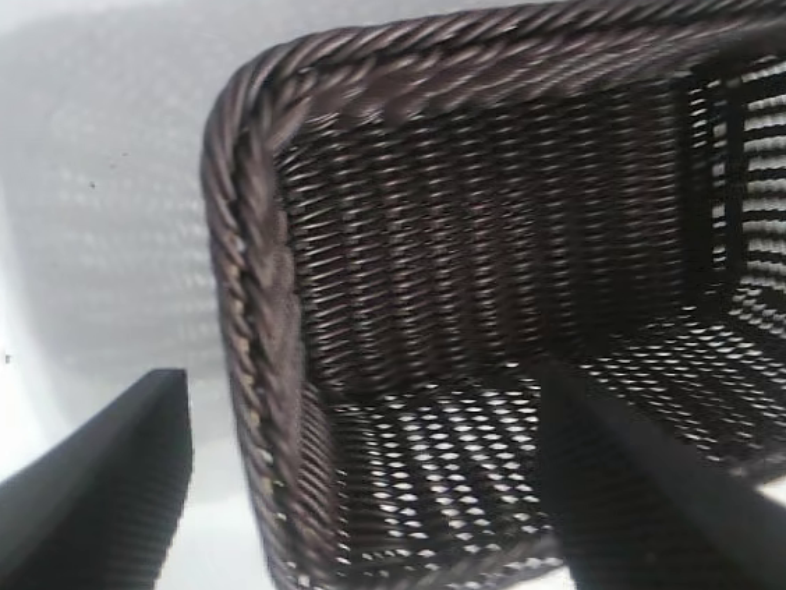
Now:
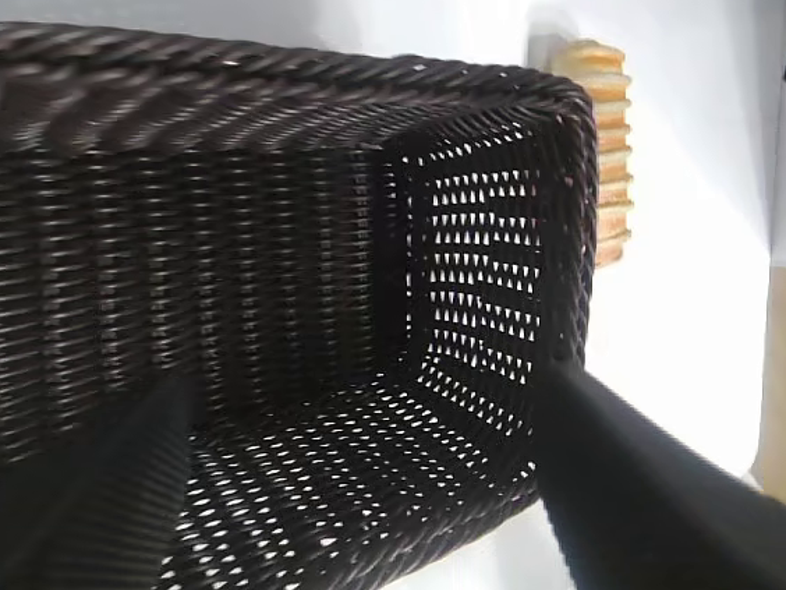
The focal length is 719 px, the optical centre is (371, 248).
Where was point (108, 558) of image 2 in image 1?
on the gripper
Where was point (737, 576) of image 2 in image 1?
on the gripper
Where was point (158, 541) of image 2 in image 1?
on the gripper
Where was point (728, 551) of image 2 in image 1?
on the gripper
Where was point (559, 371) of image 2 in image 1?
on the gripper
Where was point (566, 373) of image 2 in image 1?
on the gripper
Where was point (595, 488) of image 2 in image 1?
on the gripper
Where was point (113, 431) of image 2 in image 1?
on the gripper
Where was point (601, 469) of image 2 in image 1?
on the gripper
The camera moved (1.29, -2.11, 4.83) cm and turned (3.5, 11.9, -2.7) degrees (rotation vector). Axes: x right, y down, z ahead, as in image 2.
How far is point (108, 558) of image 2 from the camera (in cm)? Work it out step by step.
Match in image 1: it moves with the camera, so can't triangulate
Depth ≈ 8.3 cm
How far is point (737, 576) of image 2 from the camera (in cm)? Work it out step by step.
Match in image 1: it moves with the camera, so can't triangulate
Depth ≈ 6.7 cm
